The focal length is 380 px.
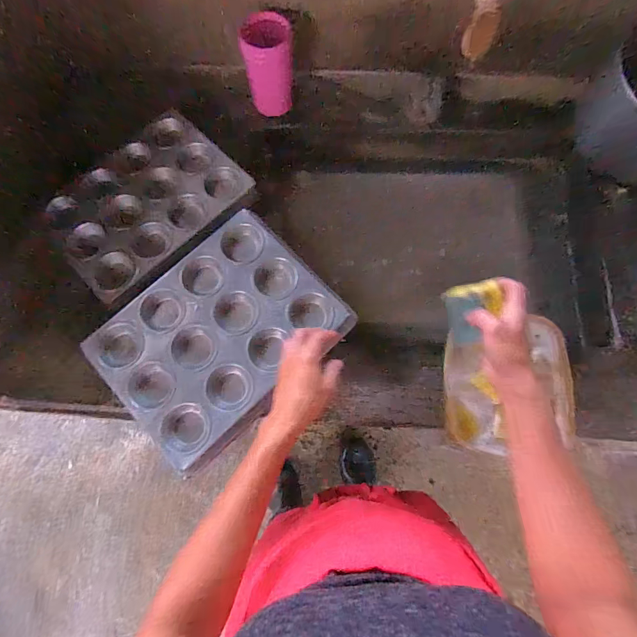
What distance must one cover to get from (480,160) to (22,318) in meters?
0.91

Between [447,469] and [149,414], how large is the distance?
99.8cm

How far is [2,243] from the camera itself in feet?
2.03

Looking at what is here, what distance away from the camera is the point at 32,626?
1.23 metres

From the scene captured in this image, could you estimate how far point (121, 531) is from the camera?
1.25m

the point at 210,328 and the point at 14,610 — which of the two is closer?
the point at 210,328

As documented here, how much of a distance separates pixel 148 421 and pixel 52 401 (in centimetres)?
31.3

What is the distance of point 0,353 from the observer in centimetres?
62.4

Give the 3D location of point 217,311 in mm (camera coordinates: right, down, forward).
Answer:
(-151, -10, 566)

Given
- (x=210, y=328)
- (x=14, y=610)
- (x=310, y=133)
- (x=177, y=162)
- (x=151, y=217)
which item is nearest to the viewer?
(x=210, y=328)

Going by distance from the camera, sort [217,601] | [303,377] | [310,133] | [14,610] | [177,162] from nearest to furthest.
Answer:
[217,601] < [303,377] < [177,162] < [310,133] < [14,610]

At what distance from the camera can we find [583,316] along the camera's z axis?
2.305 ft

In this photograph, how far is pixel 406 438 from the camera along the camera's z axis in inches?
48.92

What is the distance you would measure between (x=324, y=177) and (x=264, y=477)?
0.66 metres

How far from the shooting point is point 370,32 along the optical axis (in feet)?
2.31

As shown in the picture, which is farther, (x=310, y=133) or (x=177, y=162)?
(x=310, y=133)

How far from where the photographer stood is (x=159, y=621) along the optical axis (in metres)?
0.30

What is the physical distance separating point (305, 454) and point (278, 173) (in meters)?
0.85

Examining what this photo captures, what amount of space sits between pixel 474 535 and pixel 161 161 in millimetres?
1297

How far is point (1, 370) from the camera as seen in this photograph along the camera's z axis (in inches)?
24.63

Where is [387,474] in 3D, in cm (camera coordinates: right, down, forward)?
(22.4, 50.7, 123.8)

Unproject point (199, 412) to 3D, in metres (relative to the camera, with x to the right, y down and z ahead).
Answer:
(-0.165, 0.130, 0.525)

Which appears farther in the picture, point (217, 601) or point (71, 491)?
point (71, 491)
